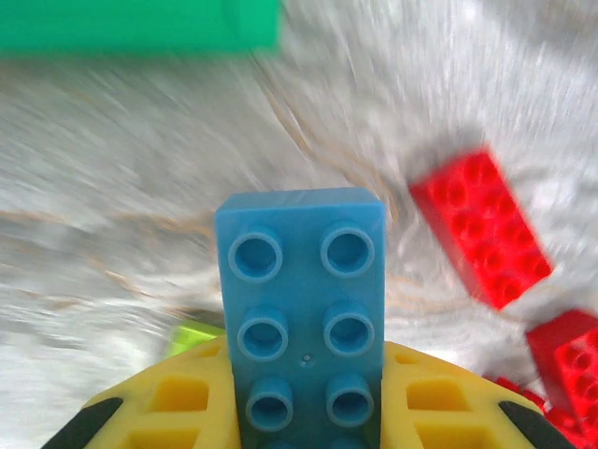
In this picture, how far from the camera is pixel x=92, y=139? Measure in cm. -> 14.5 centimeters
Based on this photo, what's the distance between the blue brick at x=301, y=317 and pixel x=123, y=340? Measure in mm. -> 119 millimeters
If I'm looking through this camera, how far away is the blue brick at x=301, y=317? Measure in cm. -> 6.8 centimeters
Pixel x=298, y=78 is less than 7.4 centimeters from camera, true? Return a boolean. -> false
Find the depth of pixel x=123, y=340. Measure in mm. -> 154 millimeters
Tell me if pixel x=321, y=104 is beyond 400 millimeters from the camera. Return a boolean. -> false
